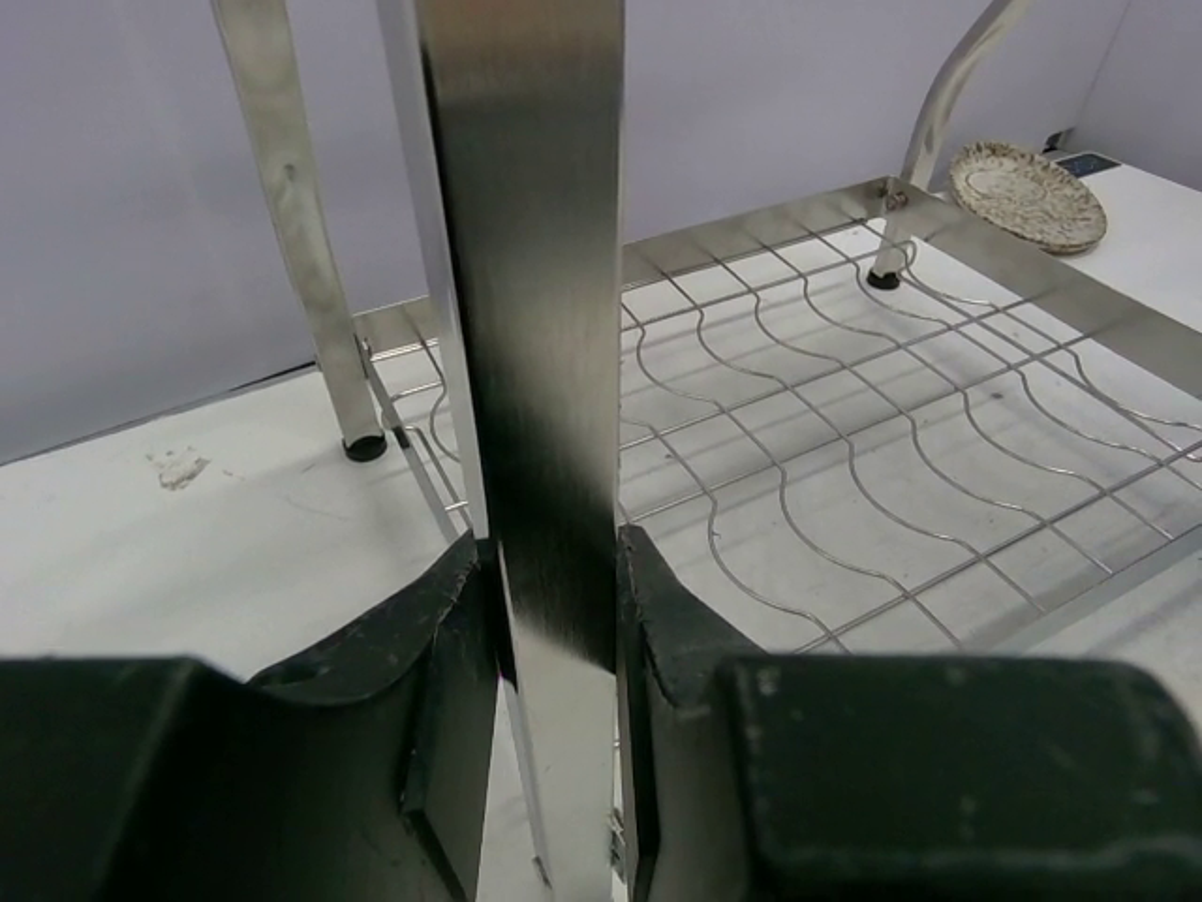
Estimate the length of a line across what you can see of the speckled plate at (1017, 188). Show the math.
True size ≈ 14.3 cm
Opposite edges: (954, 159), (1102, 233)
Size in the image = √((1102 − 954)² + (233 − 159)²) = 165 px
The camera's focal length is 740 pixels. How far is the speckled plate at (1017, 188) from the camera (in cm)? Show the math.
Distance from the camera = focal length × true size / size in the image = 740 × 14.3 / 165 = 64.1 cm
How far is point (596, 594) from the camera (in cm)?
12.4
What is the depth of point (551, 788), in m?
0.16
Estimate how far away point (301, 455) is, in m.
0.41
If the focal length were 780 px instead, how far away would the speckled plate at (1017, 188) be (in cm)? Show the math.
Distance from the camera = focal length × true size / size in the image = 780 × 14.3 / 165 = 67.6 cm
